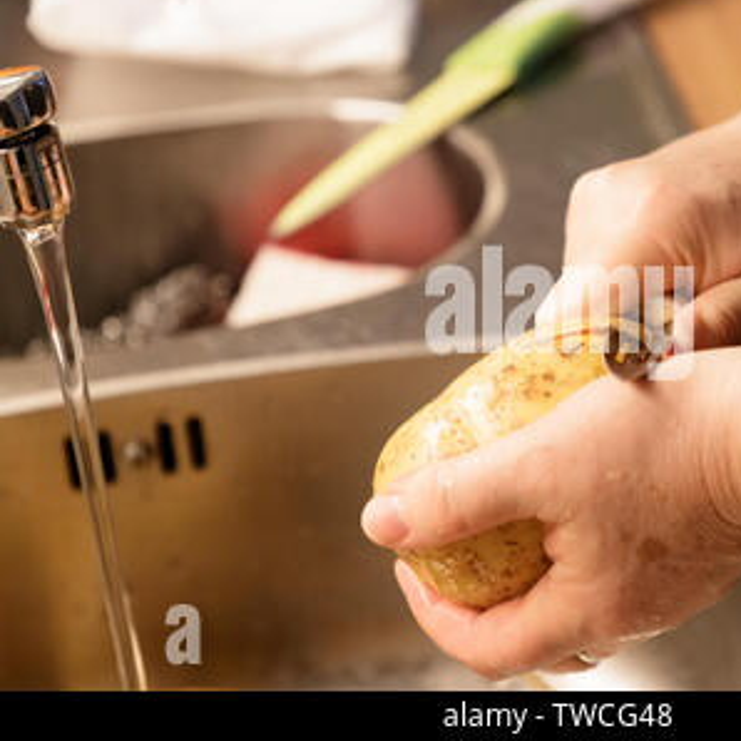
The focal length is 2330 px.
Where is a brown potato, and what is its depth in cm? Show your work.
Location: (476, 426)
Opposite edges: (448, 598), (528, 334)
Size in pixels = √((528 − 448)² + (598 − 334)²) = 276 px
Actual size ≈ 7.5 cm
Distance = focal length × actual size ÷ size in pixels = 2330 × 7.5 ÷ 276 = 63.3 cm
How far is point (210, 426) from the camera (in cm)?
80.2
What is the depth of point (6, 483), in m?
0.787
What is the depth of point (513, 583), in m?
0.634
